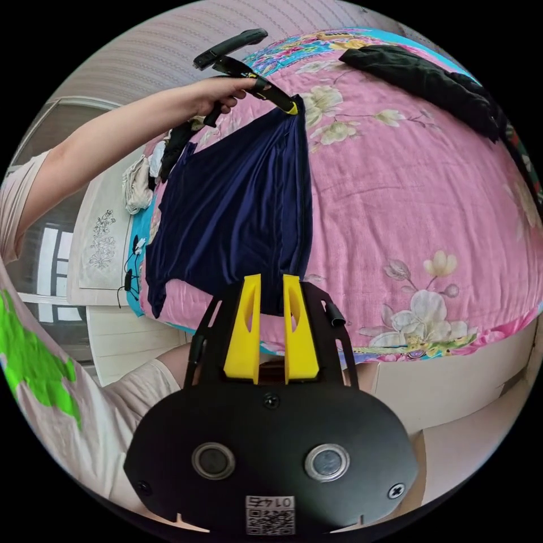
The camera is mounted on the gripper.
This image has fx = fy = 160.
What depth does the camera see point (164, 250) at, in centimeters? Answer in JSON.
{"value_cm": 44.5}
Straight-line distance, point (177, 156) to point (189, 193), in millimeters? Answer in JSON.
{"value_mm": 412}
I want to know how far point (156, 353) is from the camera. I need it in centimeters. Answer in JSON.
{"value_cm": 115.9}
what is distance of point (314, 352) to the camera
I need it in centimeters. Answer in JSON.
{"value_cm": 6.6}
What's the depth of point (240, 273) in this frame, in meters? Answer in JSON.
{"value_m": 0.263}
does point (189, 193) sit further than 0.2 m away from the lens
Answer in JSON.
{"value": true}
